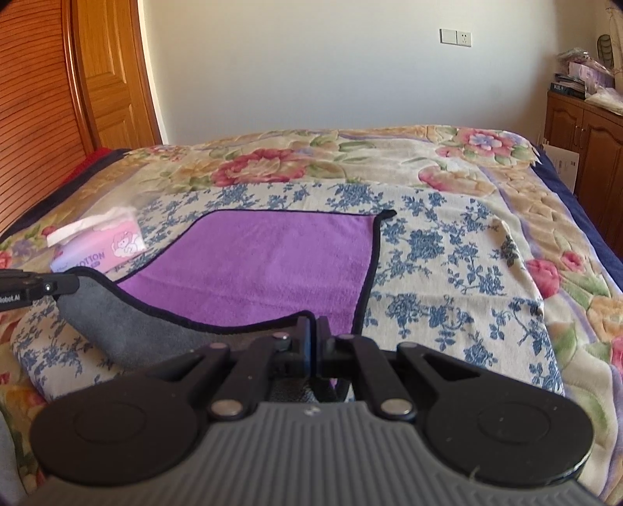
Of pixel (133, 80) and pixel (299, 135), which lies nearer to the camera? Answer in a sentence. Of pixel (133, 80) and pixel (299, 135), the one in front from the camera's view is pixel (299, 135).
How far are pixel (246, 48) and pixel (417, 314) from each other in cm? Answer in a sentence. The vector from pixel (246, 48) to pixel (417, 314) has a length of 174.3 centimeters.
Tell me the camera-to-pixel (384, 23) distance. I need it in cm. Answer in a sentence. In camera coordinates, pixel (384, 23) has a depth of 111.8 centimeters.
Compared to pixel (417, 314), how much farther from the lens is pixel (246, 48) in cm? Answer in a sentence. Pixel (246, 48) sits deeper in the scene than pixel (417, 314), by 109.2 centimeters.
